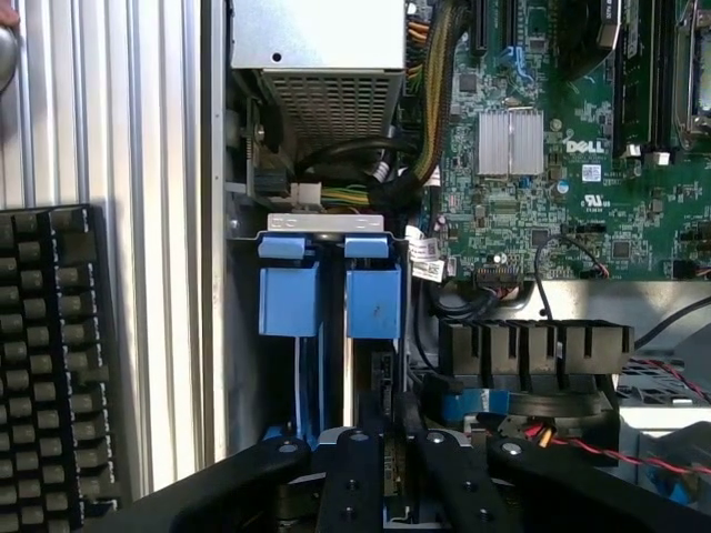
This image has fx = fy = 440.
**Question:** Less than 38 centimetres between the lens and the disk at <372, 302>? Return JSON.
**Answer:** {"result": true}

**Question:** Less than 29 centimetres between the lens and the surface at <451, 381>? Return JSON.
**Answer:** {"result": true}

**Question:** Less than 60 centimetres between the lens and the surface at <489, 233>? Return JSON.
**Answer:** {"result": true}

**Question:** Less than 20 centimetres between the lens and the surface at <171, 344>? Return JSON.
**Answer:** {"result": false}

**Question:** Less than 10 centimetres between the lens and the surface at <659, 312>? Return JSON.
**Answer:** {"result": false}

**Question:** Less than 80 centimetres between the lens and the surface at <181, 63>? Return JSON.
**Answer:** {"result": true}

**Question:** The surface at <288, 253> or the surface at <54, 244>, which one's closer? Return JSON.
**Answer:** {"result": "surface at <288, 253>"}

